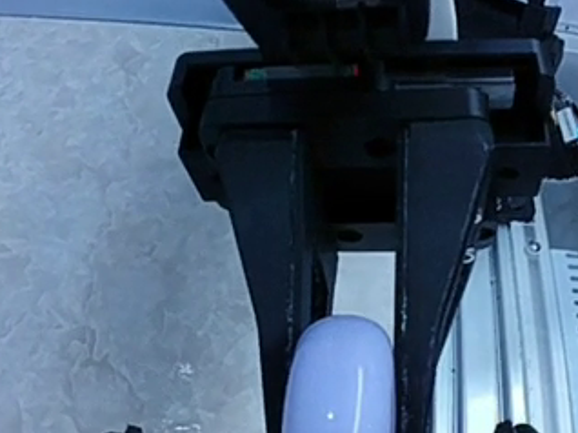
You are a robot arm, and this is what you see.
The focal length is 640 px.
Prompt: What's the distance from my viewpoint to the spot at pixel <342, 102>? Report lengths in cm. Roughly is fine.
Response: It's 15 cm away.

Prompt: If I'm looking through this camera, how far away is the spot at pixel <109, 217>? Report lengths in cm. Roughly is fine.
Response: 47 cm, roughly.

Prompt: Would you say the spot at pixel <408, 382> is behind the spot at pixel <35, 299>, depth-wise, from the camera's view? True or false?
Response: false

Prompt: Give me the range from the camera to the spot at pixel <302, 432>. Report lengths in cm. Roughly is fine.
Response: Roughly 11 cm.

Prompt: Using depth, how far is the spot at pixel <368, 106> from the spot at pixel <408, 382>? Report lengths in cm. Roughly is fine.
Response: They're about 6 cm apart.

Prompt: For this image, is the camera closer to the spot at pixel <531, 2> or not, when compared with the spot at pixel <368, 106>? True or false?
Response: false

